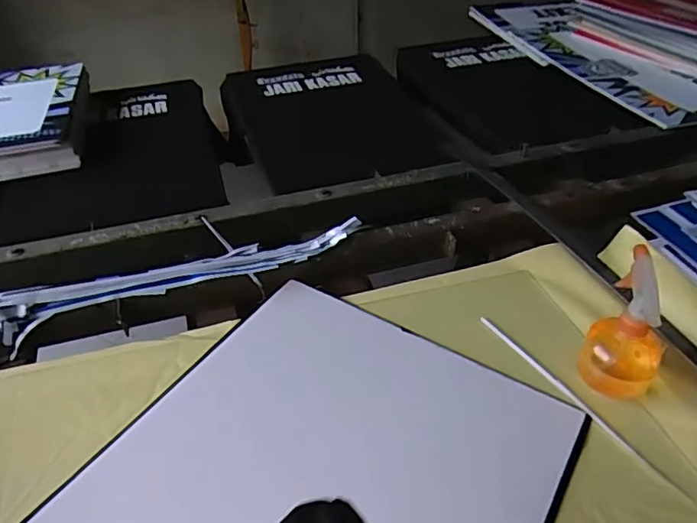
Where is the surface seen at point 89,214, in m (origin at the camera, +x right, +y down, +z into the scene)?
(-0.530, -0.096, 1.098)

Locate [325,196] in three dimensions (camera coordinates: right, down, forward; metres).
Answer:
(-0.038, -0.106, 0.902)

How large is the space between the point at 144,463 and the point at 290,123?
843 millimetres

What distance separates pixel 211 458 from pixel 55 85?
3.254ft

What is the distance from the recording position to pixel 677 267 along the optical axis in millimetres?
789

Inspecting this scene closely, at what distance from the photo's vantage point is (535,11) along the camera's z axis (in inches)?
61.86

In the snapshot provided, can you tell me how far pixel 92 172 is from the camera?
1.11 meters

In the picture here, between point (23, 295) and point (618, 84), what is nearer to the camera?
point (23, 295)

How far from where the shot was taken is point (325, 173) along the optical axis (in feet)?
3.46

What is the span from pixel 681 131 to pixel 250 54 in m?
1.97

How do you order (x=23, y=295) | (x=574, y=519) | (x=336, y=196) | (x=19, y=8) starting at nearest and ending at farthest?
(x=574, y=519)
(x=23, y=295)
(x=336, y=196)
(x=19, y=8)

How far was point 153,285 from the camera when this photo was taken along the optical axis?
0.74 meters

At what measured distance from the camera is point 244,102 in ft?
4.33

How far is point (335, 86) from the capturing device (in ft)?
4.46

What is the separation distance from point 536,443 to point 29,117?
108.4 centimetres

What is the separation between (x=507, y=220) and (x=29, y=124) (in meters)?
0.92

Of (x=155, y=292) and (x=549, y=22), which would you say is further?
(x=549, y=22)

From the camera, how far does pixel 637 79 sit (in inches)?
49.44

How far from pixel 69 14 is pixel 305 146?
1.86 meters

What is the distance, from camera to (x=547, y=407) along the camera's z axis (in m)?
0.63

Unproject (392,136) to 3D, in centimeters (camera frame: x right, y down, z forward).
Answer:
(8.8, -25.4, 112.8)

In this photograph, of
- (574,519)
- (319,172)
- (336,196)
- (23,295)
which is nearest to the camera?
(574,519)

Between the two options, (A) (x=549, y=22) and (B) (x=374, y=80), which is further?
(A) (x=549, y=22)
